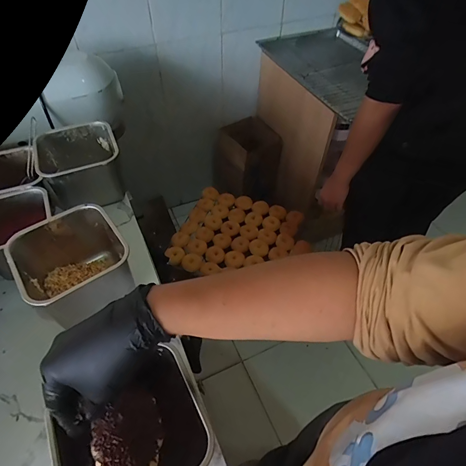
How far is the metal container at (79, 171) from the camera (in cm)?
62.6
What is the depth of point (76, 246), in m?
0.435
